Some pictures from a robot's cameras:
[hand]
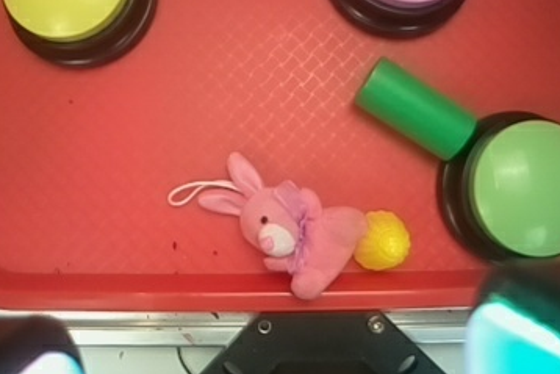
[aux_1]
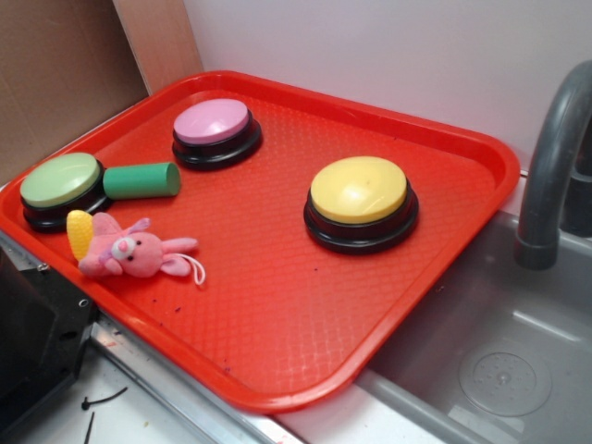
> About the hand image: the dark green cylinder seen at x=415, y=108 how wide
0.028 metres
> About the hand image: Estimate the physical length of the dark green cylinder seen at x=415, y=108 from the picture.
0.062 metres
